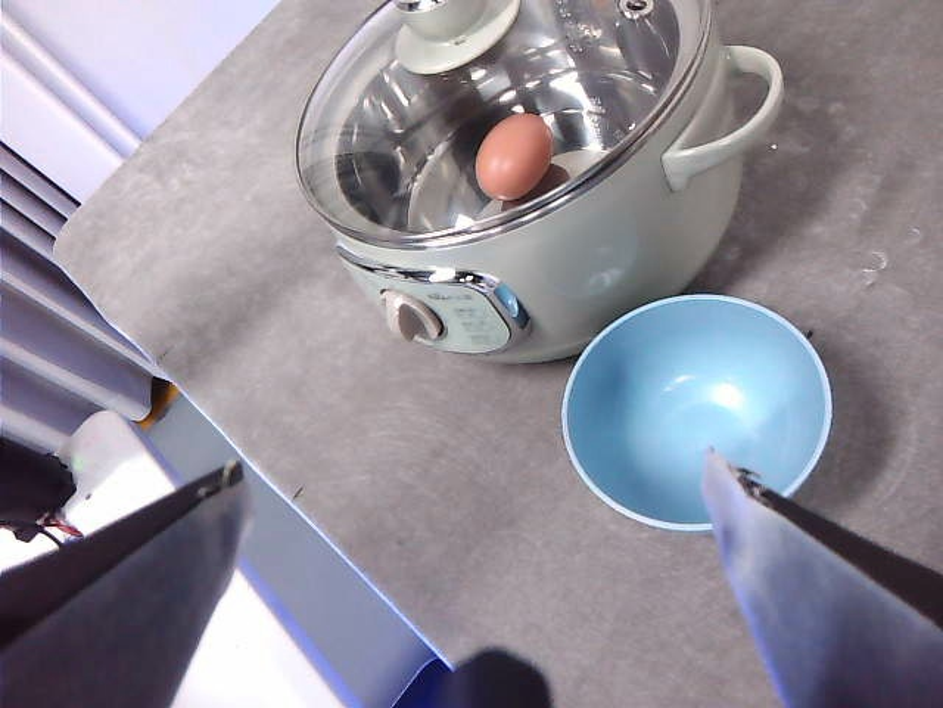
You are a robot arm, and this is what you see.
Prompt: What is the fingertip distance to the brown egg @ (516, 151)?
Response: 12.1 in

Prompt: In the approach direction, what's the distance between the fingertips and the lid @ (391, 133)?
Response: 14.2 in

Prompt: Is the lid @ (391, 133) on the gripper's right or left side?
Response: left

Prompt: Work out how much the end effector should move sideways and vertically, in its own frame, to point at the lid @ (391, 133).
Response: left 2.4 in; up 1.9 in

